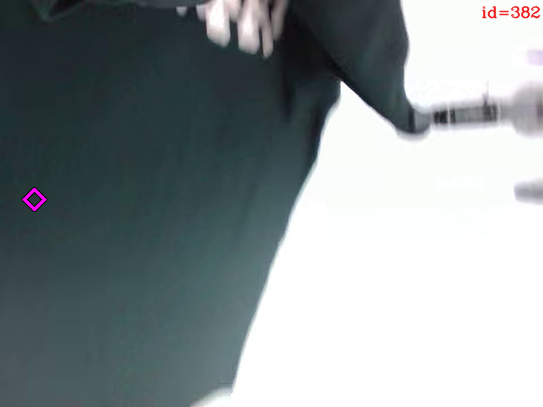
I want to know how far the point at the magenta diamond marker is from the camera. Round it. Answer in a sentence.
It's about 36 cm away.

